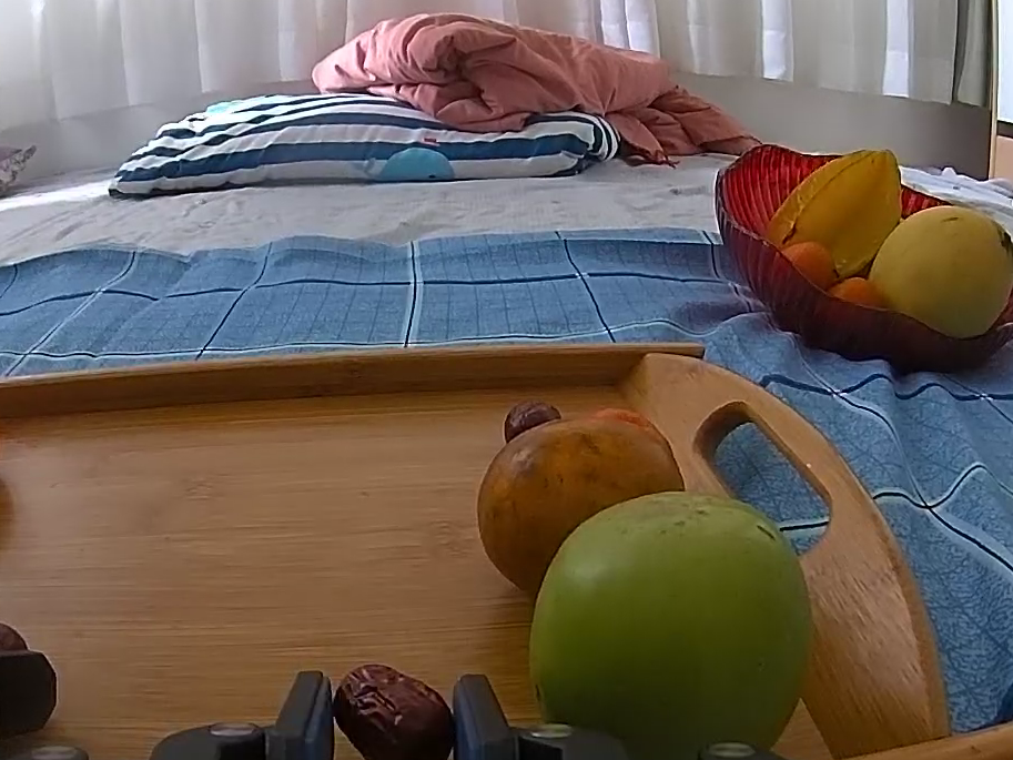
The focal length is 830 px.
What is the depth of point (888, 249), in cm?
40.0
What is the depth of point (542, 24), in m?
1.43
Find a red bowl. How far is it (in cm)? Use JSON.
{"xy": [757, 182], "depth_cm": 49.7}
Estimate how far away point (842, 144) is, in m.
1.45
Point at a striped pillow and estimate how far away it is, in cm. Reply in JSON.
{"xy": [270, 138], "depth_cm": 106.9}
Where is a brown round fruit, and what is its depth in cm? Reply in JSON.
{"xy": [559, 473], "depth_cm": 19.3}
